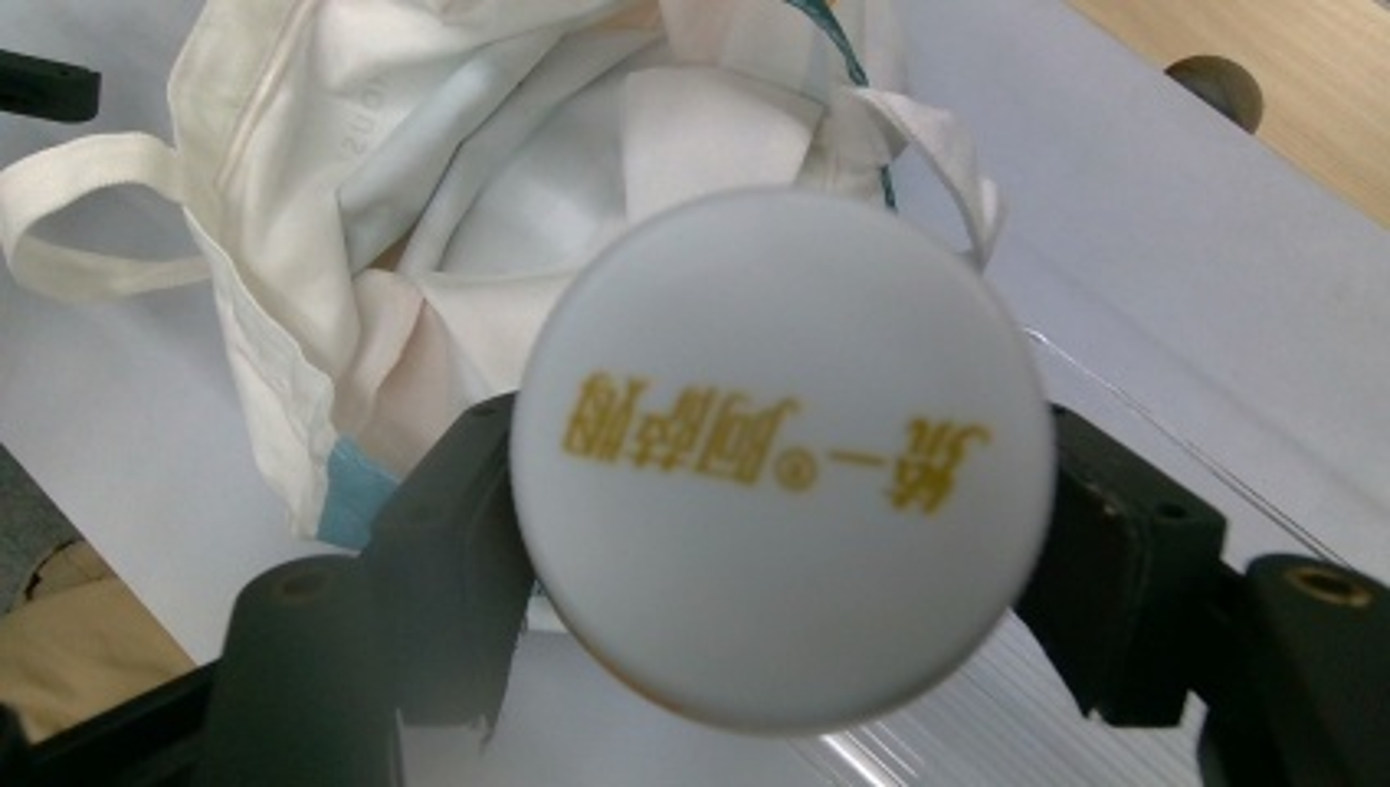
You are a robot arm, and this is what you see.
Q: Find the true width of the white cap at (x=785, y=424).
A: 54 millimeters wide.
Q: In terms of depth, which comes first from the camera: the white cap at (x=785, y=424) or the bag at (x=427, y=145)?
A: The white cap sits closer.
